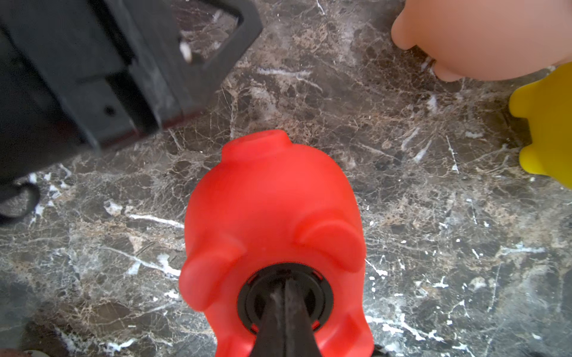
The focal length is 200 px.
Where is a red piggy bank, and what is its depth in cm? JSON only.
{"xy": [272, 209], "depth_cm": 8.1}
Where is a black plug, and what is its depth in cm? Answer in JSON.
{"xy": [322, 297], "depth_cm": 8.7}
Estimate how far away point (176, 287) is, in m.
0.187
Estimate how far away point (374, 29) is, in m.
0.177
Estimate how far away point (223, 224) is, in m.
0.083
